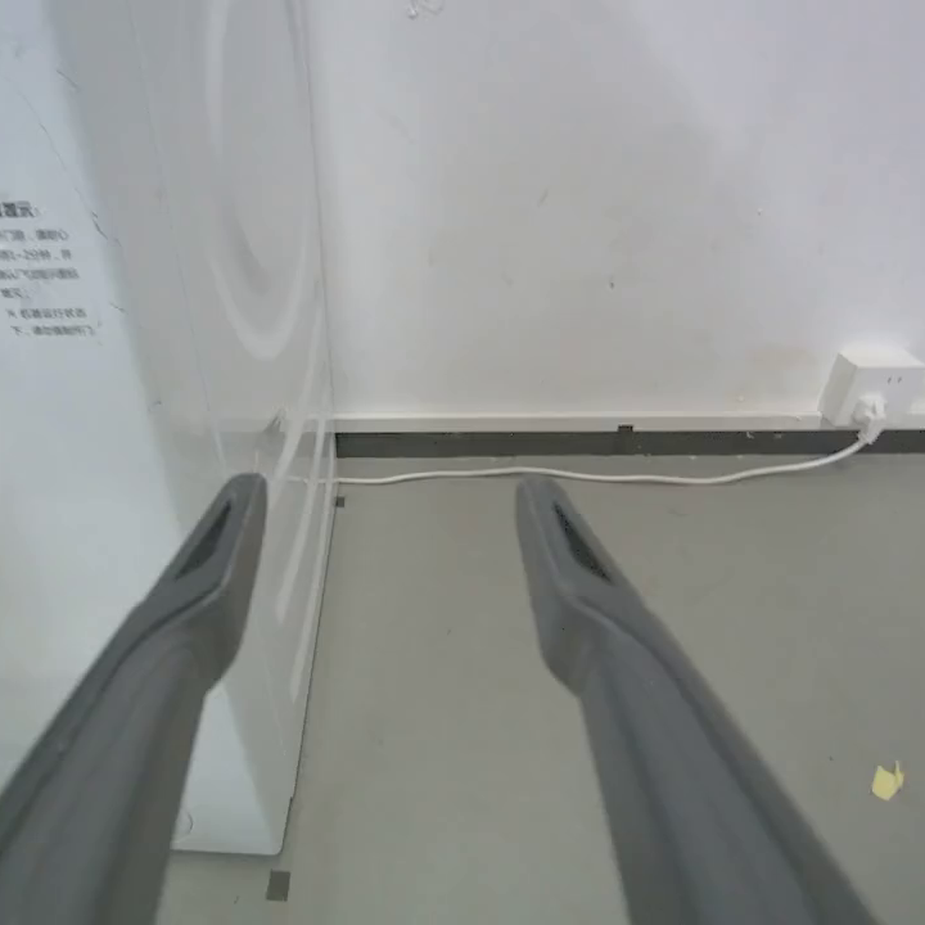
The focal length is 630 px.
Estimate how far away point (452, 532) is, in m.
0.773
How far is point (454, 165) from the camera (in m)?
0.682
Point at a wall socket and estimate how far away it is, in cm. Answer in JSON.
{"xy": [874, 370], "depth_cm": 76.6}
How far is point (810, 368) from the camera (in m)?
0.795
